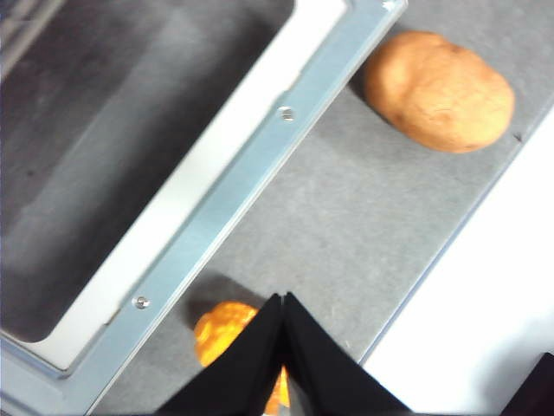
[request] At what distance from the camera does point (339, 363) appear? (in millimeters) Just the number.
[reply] 78
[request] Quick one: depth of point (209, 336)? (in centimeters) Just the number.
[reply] 23.4
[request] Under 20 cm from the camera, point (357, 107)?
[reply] Nope
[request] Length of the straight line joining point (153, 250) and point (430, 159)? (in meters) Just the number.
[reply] 0.199
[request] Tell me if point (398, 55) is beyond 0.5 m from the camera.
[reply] Nope
